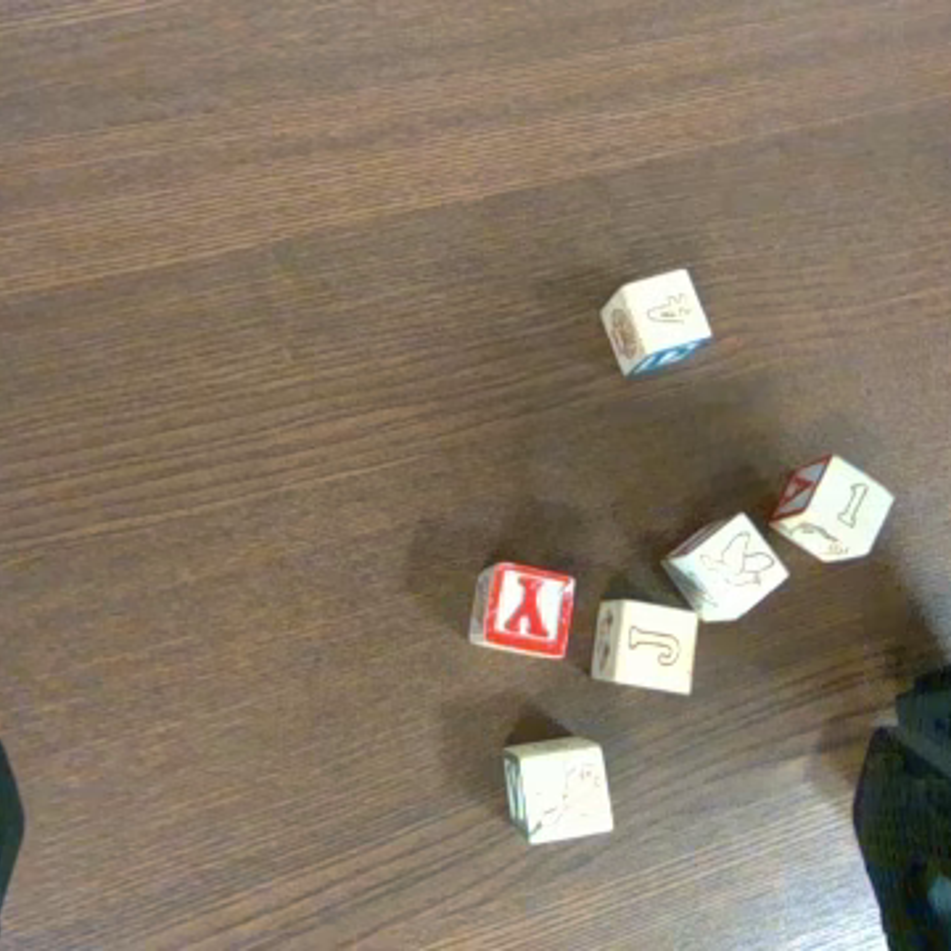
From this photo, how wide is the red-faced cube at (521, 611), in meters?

0.035 m, roughly.

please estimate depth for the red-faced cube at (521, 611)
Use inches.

That's 12.3 in.

